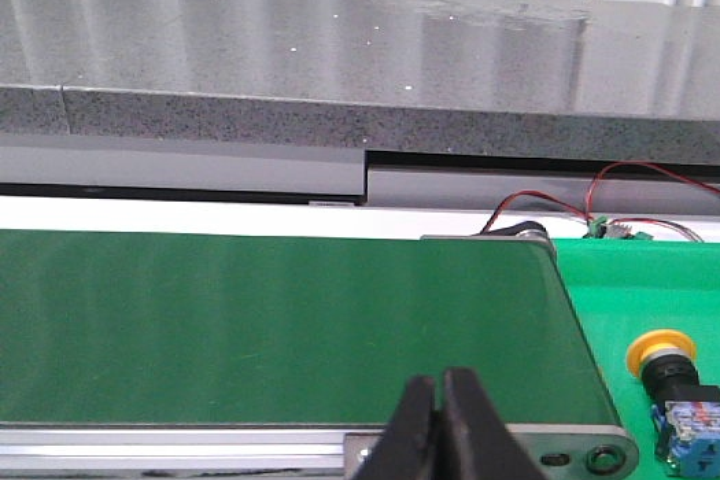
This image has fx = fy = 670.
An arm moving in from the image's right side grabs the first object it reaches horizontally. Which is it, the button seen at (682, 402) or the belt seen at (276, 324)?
the button
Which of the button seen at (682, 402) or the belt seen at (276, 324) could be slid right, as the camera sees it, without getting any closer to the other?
the button
